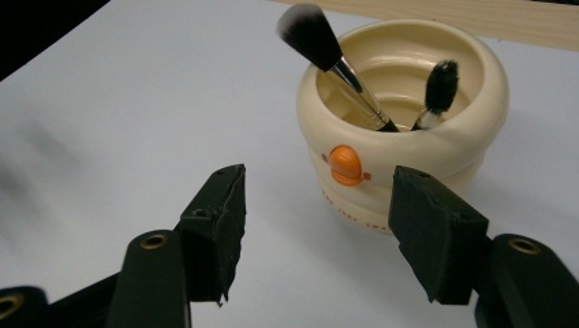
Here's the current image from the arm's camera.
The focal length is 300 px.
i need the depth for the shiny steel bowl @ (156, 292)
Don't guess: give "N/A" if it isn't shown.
N/A
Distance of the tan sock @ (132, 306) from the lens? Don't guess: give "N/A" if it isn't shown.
N/A
